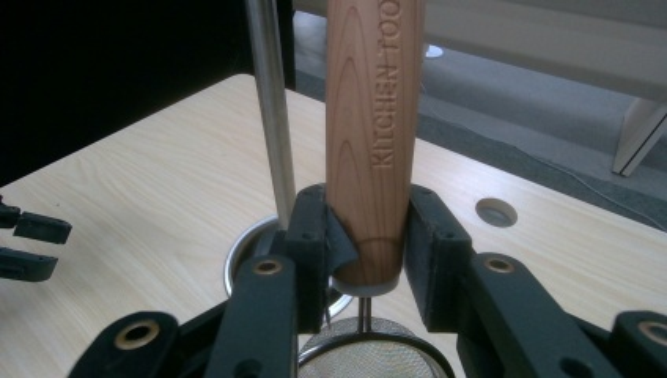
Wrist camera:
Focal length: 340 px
wooden handle (x, y) - (370,134)
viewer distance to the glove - not in this picture
